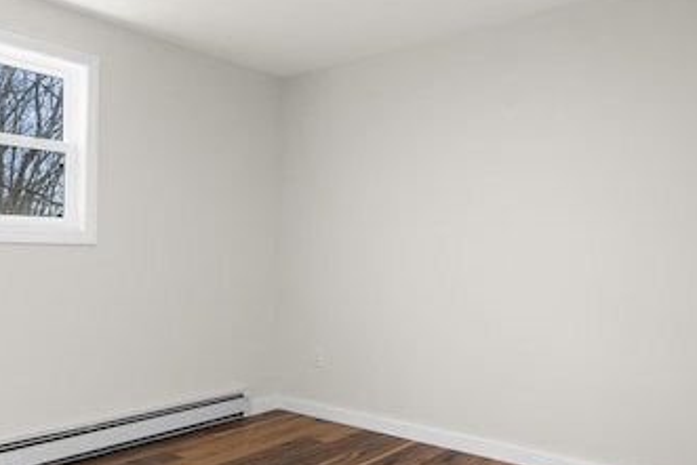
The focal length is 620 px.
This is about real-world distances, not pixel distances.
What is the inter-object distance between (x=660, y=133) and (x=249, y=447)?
268cm

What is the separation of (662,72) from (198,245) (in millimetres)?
2693

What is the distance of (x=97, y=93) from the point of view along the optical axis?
3363 millimetres

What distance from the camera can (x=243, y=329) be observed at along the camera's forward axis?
4263 mm

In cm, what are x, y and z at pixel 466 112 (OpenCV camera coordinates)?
(66, -68, 373)

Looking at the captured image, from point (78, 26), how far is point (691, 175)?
3138mm

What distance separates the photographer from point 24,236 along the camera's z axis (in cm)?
303

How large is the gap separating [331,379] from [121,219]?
1.78 metres

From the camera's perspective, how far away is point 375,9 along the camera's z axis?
3.38 meters

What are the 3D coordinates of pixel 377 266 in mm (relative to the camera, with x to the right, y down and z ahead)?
(171, 225, 4053)

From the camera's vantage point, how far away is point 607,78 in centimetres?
329

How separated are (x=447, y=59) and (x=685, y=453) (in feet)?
7.87

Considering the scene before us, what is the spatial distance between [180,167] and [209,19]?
0.90 meters

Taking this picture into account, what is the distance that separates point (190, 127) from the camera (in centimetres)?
391

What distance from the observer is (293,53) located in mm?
4069

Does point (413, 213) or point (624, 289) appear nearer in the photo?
point (624, 289)

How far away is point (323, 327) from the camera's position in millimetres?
4299

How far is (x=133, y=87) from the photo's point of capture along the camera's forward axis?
3.57 metres

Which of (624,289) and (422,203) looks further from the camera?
(422,203)

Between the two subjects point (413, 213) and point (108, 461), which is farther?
point (413, 213)

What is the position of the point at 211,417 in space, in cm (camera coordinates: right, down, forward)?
(-90, 120, 389)
